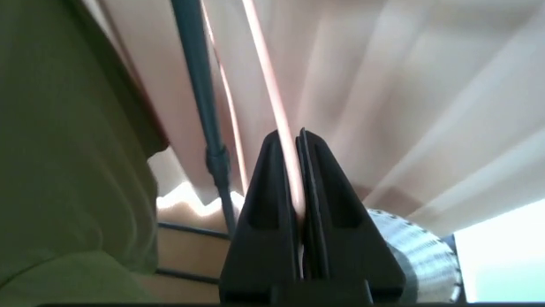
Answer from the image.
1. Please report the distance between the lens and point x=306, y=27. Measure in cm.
44.5 centimetres
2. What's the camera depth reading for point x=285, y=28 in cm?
44.9 centimetres
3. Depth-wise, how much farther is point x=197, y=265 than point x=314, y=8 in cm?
57.6 centimetres
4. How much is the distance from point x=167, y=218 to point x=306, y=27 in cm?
85.4 centimetres
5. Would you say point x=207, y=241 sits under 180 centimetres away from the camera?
yes
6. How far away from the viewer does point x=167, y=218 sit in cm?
104.3 centimetres
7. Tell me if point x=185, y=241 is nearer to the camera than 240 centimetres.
yes
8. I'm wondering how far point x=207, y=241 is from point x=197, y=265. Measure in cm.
8.6 centimetres
